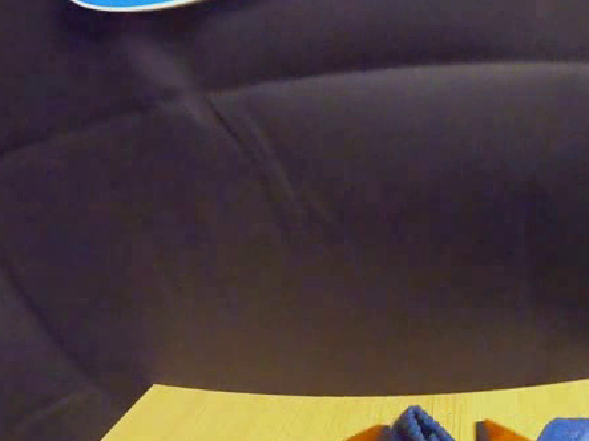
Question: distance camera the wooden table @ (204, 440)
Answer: 30.4 cm

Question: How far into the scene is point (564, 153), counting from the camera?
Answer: 19.8 cm

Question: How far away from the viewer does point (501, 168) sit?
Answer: 21.4 cm

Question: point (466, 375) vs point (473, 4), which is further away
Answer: Point (466, 375)

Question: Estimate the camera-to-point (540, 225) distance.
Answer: 21.5 cm

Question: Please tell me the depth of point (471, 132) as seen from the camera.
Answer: 21.3 cm

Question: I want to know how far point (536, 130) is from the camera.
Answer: 20.0 cm

